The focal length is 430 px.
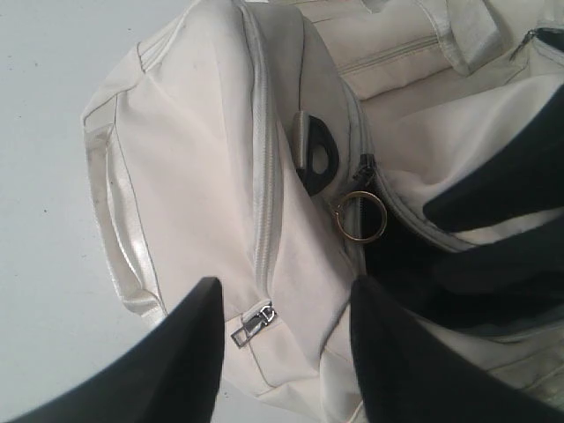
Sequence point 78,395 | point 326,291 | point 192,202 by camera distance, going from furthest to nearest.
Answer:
1. point 192,202
2. point 326,291
3. point 78,395

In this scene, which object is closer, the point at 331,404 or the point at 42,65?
the point at 331,404

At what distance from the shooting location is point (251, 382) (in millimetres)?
280

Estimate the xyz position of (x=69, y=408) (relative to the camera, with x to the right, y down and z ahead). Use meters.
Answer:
(-0.030, 0.031, 0.062)

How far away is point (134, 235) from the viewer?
324mm

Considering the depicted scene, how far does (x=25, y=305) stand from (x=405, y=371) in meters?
0.35

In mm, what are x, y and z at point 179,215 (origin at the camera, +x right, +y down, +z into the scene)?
(-72, 17, 309)

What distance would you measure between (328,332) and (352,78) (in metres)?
0.29

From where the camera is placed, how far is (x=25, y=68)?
1.488ft

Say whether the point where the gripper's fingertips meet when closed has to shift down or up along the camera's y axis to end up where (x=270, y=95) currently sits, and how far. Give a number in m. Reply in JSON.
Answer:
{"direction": "up", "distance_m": 0.078}

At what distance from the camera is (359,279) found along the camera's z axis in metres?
0.11

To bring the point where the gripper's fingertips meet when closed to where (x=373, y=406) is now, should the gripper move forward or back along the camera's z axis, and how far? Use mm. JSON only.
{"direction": "back", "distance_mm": 22}

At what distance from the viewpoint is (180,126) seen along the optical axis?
0.31m

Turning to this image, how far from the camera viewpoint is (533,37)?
0.41 m

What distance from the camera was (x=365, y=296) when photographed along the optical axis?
102mm

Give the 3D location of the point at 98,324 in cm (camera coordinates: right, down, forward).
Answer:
(-14.1, 10.4, 33.9)

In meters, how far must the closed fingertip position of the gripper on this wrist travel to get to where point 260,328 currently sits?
0.17

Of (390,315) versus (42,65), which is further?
(42,65)

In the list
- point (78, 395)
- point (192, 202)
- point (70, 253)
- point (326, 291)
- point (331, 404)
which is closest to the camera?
point (78, 395)

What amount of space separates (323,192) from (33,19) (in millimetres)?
444

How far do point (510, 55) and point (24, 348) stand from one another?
495 mm

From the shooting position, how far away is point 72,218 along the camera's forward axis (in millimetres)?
379

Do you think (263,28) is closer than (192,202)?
Yes

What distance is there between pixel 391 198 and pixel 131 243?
0.20 metres

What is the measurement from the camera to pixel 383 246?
232 millimetres

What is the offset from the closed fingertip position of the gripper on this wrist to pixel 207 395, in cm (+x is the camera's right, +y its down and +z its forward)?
(-1.8, 1.4, -2.1)

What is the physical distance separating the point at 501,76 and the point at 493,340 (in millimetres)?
317
